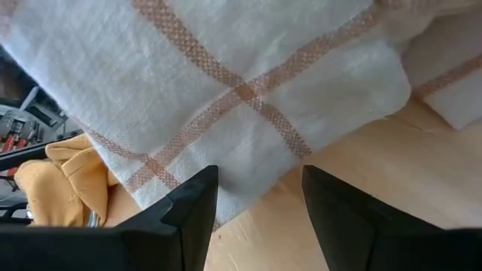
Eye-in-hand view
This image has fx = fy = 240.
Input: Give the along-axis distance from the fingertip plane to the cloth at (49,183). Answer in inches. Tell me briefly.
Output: Approx. 7.8 inches.
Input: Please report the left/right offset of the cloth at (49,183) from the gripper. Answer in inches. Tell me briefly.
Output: 11.1 inches to the left, roughly.
